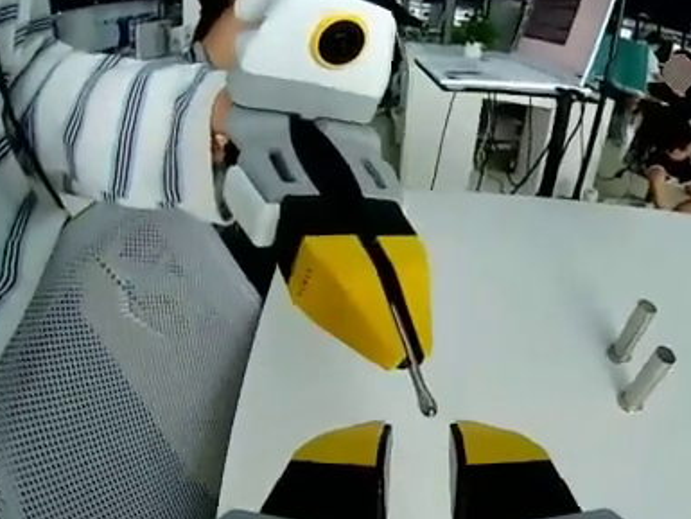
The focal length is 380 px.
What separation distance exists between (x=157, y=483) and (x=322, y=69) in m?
0.271

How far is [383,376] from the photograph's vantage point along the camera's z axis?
0.949 ft

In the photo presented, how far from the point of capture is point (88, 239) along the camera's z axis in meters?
0.227

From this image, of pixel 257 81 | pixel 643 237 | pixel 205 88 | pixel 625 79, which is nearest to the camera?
pixel 257 81

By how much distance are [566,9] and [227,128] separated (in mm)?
719

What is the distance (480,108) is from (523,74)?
136.2cm

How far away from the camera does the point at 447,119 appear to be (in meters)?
1.839

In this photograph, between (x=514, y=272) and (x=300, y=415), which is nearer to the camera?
(x=300, y=415)

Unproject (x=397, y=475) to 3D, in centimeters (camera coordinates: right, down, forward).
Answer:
(3.0, 14.2, 22.1)

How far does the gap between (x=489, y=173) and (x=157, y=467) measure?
99.55 inches

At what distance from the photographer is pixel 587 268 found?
1.280 feet

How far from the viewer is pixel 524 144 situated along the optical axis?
2.138m

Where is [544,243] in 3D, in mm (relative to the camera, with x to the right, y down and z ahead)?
(251, -21, 436)

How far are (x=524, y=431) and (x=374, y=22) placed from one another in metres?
0.278

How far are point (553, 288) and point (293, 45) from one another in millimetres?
354

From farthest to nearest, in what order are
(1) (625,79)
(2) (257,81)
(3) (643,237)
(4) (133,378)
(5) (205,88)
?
1. (1) (625,79)
2. (3) (643,237)
3. (4) (133,378)
4. (5) (205,88)
5. (2) (257,81)

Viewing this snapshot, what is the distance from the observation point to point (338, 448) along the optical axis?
91mm

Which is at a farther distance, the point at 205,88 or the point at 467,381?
the point at 467,381

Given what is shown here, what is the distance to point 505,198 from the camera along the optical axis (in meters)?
0.533

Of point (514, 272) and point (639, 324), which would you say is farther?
point (514, 272)

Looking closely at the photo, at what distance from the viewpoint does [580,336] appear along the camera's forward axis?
1.004ft

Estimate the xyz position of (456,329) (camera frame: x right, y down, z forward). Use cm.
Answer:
(9.9, 6.3, 32.7)

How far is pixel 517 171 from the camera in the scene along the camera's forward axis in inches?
87.25
